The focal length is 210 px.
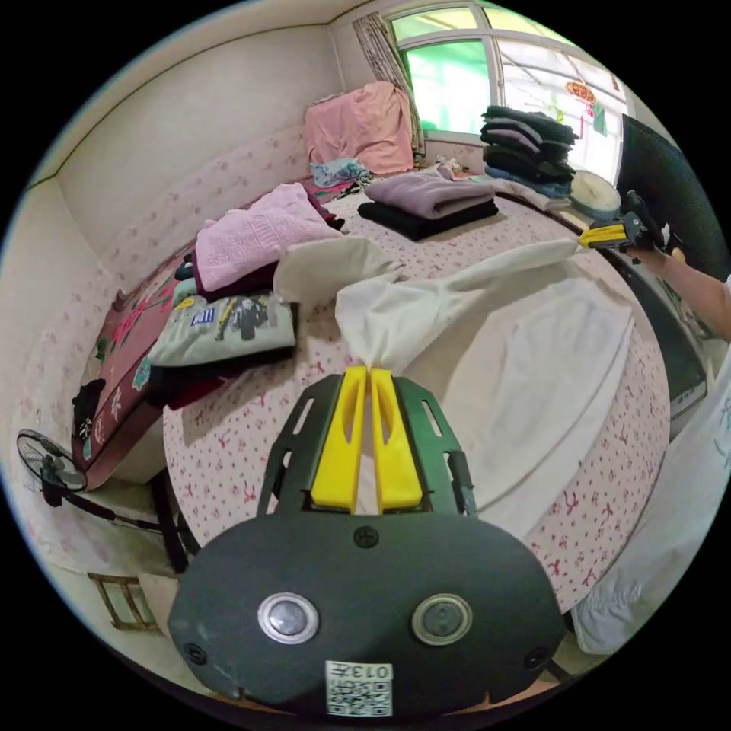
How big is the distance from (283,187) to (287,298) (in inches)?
12.96

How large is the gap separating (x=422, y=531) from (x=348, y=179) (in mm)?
1690

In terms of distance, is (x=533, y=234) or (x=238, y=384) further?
(x=533, y=234)

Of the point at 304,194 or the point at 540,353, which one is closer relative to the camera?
the point at 540,353

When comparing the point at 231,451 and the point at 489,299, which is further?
the point at 489,299

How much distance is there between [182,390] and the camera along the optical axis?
0.263 meters

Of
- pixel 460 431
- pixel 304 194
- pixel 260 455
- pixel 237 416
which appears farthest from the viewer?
pixel 304 194

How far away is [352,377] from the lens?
112 millimetres

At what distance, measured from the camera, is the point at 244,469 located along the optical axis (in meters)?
0.250

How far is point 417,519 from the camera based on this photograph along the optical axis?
48 mm

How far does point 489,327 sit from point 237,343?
36.5cm

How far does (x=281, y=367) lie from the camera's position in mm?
323

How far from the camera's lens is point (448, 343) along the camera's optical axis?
11.39 inches

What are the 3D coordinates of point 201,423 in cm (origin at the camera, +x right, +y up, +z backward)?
(-29.0, -9.5, -29.8)

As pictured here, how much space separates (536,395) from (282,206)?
20.67 inches

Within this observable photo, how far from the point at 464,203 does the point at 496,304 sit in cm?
32.1

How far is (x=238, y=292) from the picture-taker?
30.2 cm

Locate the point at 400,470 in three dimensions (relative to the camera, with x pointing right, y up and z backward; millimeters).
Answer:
(11, -35, -68)

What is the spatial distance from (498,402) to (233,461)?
1.193ft

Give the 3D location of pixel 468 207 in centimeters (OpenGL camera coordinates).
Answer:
(26.2, 41.9, -42.4)

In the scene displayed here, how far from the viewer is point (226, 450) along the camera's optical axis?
0.268 meters

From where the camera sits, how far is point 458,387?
0.255 metres

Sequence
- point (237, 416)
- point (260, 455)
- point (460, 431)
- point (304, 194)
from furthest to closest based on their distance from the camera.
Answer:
point (304, 194), point (237, 416), point (260, 455), point (460, 431)
